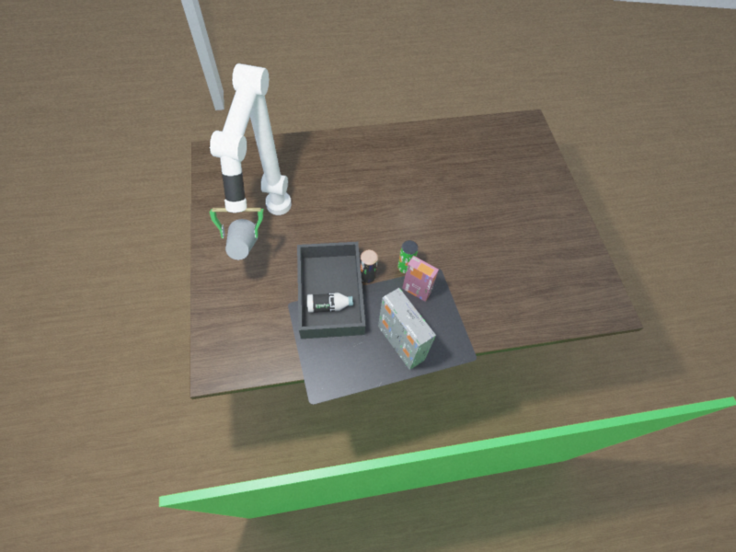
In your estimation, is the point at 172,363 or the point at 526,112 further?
the point at 172,363

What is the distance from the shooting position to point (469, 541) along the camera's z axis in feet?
6.762

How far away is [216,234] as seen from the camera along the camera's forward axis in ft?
5.425

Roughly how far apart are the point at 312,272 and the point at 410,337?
18.36 inches

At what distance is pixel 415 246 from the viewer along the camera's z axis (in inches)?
59.18

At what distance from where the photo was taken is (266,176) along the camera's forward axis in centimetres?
154.7

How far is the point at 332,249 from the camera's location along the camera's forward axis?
158.5 cm

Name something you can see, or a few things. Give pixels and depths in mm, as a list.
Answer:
- can [407,254]: 1496 mm
- bottle [327,302]: 1483 mm
- box [405,328]: 1289 mm

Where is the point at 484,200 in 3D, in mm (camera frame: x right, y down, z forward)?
(433, -282, 1769)

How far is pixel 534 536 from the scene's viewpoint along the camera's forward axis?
81.85 inches

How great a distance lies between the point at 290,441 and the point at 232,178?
1.413 m

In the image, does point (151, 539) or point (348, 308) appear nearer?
point (348, 308)

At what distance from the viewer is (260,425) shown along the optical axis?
2.257m

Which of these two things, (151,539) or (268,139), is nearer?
(268,139)

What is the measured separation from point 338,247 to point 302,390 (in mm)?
1034

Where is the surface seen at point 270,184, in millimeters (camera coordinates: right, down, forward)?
(-325, -304, 1579)

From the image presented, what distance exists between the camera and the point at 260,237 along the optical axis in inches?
65.09

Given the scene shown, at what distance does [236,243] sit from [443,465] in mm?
876
